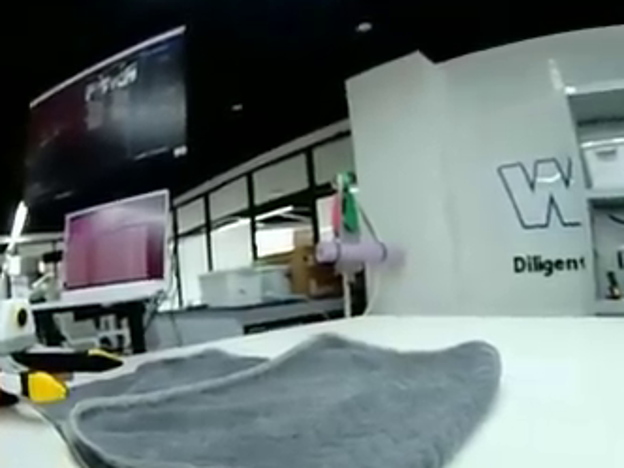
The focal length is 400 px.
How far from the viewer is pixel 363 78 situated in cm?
318.9

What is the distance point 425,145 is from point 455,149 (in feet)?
0.776

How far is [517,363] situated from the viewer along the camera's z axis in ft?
1.437

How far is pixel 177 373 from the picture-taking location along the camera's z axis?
1.521 feet

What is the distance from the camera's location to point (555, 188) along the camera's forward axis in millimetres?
2329

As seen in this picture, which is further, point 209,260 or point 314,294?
point 209,260

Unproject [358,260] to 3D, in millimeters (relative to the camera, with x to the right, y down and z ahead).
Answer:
(304, 170, 2620)

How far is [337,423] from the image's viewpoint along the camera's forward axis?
25.4 centimetres

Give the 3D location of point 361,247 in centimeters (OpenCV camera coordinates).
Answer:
(32.9, 8.3, 262.9)

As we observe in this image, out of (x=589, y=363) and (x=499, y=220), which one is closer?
(x=589, y=363)

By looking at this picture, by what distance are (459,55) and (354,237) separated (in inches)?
69.33

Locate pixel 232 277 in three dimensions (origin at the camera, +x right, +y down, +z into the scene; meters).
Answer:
(-0.513, 0.272, 2.522)

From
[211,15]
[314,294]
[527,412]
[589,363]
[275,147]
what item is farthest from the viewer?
[275,147]

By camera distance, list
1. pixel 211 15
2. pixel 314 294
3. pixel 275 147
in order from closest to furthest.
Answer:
pixel 211 15
pixel 314 294
pixel 275 147

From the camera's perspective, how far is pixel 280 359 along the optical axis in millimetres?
416

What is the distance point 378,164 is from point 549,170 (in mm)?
1293

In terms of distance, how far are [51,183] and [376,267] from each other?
2.438 m

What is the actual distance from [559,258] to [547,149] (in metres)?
0.747

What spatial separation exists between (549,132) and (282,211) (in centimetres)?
314.3

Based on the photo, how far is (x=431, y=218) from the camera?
276.5 centimetres

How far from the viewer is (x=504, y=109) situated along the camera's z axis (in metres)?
2.583

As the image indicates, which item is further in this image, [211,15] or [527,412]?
[211,15]

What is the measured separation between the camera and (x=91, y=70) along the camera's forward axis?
3.046 ft
